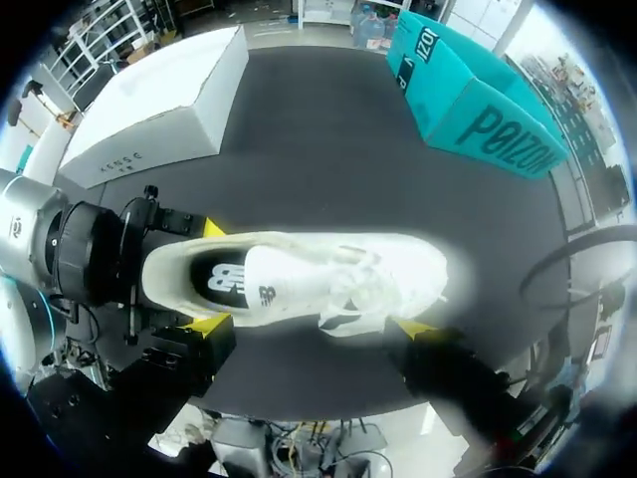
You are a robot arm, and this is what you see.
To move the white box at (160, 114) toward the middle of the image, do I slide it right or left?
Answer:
right
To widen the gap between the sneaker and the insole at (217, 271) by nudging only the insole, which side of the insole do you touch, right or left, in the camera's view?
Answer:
right
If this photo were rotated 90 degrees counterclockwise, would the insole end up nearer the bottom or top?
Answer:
bottom
